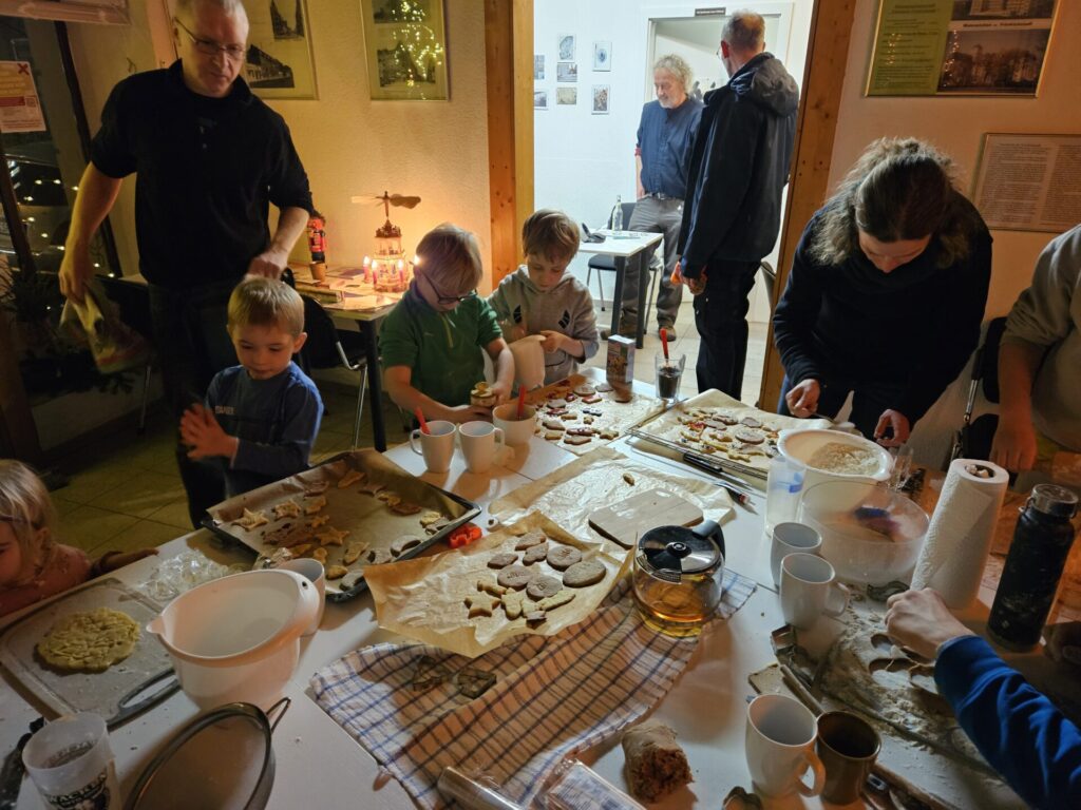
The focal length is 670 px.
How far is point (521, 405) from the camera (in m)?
1.615
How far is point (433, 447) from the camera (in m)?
1.460
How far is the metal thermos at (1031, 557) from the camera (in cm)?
92.7
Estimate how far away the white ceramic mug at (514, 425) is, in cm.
160.7
